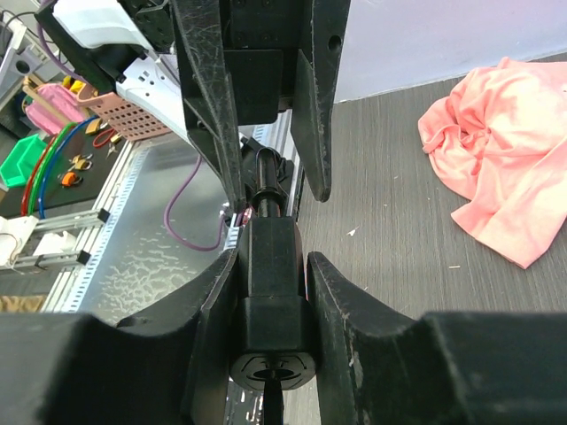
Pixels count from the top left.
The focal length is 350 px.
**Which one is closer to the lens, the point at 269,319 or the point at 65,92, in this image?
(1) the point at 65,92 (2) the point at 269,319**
2

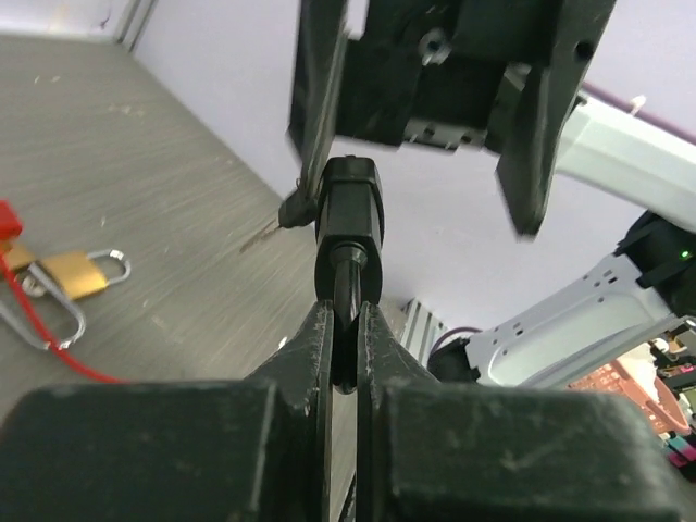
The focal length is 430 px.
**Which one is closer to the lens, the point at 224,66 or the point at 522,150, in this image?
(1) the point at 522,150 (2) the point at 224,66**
1

